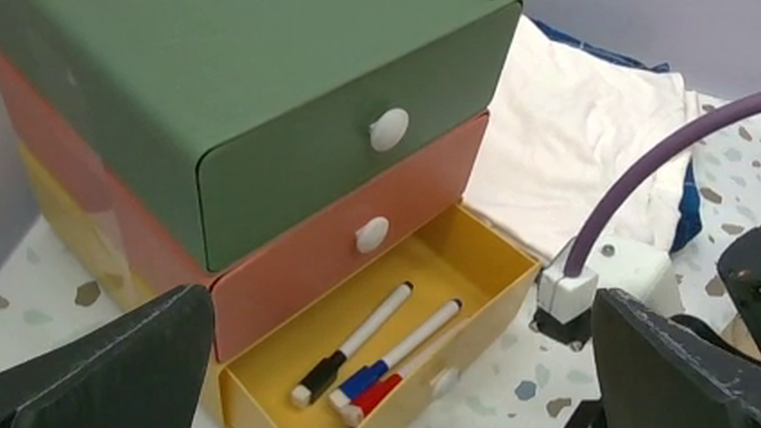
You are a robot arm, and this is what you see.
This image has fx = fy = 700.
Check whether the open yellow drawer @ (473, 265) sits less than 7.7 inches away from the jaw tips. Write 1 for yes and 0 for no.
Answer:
0
